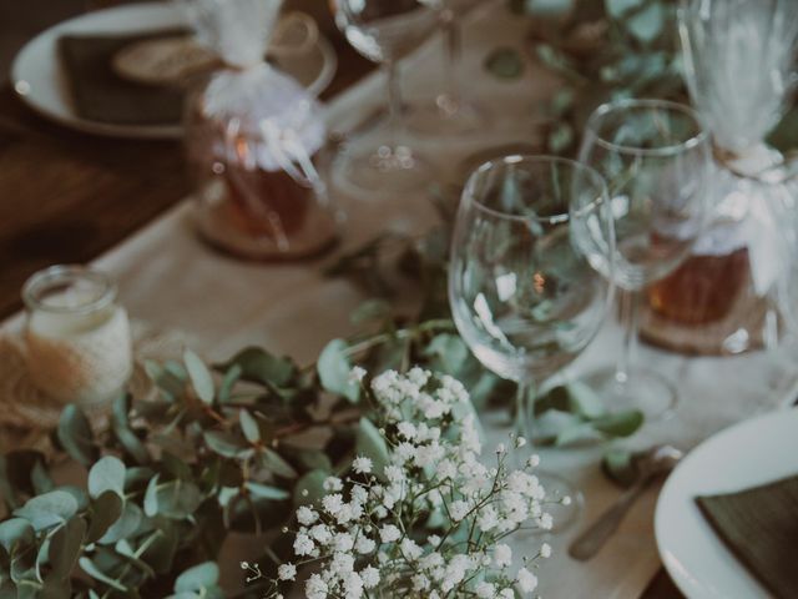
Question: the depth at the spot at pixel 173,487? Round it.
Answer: About 88 cm.

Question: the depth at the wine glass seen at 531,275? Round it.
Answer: About 89 cm.

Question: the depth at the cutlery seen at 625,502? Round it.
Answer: About 94 cm.

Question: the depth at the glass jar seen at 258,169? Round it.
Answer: About 114 cm.

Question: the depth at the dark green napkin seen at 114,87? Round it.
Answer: About 126 cm.

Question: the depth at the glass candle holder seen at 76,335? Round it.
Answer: About 99 cm.

